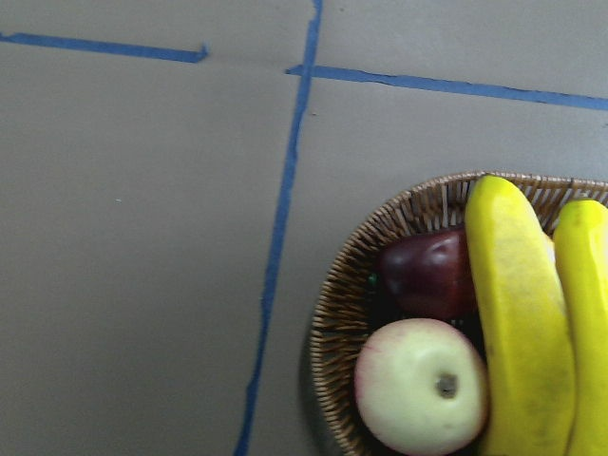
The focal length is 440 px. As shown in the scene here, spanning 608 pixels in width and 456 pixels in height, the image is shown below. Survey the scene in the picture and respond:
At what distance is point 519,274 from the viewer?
23.6 centimetres

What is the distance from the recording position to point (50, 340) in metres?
0.343

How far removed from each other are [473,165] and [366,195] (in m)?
0.088

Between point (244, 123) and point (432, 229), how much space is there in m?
0.172

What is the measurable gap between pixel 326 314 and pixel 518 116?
0.223m

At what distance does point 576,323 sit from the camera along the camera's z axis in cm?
22.6

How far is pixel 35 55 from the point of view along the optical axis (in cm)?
37.7

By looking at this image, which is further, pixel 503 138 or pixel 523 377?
pixel 503 138

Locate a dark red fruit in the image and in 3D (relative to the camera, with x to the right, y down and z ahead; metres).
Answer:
[432, 271], at (0.080, 0.028, 0.276)

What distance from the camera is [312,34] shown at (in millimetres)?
369

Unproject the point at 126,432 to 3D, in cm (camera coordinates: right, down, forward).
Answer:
(-13.4, 15.5, 33.0)

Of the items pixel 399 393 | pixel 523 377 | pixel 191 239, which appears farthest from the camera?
pixel 191 239

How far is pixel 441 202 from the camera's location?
30.4cm

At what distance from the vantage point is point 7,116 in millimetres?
371

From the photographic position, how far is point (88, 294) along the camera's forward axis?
1.138 feet

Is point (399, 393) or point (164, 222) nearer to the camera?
point (399, 393)

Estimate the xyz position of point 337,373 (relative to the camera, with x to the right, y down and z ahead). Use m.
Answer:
(0.022, 0.099, 0.296)

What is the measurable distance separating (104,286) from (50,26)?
9.18 inches
